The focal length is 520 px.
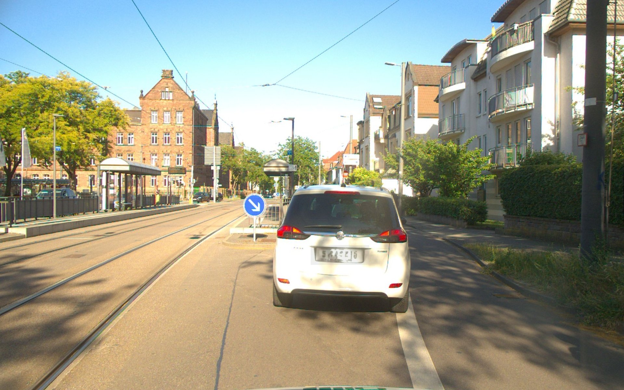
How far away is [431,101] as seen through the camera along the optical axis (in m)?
50.0

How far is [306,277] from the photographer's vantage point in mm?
6347

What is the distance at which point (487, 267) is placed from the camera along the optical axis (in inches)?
457

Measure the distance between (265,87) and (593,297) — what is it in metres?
16.4

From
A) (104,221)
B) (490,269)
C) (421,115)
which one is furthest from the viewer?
(421,115)

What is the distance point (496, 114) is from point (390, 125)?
116 ft

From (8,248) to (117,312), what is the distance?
9709 millimetres

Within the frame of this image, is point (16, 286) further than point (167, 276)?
No

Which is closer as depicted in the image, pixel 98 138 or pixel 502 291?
pixel 502 291

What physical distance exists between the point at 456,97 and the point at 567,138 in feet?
45.6

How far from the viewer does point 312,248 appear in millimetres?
6411

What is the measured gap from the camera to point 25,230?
17109 millimetres

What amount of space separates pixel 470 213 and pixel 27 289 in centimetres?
1894

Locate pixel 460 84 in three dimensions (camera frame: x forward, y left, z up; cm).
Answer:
(3574, -974, 697)

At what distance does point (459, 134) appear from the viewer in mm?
36498

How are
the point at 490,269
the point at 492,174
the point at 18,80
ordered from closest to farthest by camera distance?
the point at 490,269 → the point at 492,174 → the point at 18,80

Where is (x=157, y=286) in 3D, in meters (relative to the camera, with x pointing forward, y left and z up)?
(8.66, 2.64, -1.49)

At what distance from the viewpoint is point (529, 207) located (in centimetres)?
1738

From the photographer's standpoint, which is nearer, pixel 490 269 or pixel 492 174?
pixel 490 269

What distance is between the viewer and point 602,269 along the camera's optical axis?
7521 mm

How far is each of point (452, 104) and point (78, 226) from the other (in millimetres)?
26889

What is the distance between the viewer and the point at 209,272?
10.1m

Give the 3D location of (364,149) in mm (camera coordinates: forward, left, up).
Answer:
(71652, -6424, 5460)
